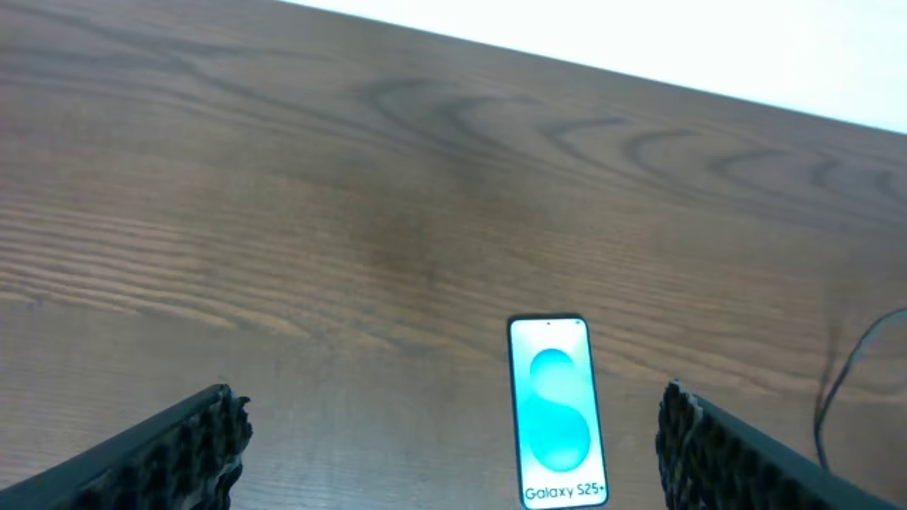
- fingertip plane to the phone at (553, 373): 249 mm
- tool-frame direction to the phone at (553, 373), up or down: Down
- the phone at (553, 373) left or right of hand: Right
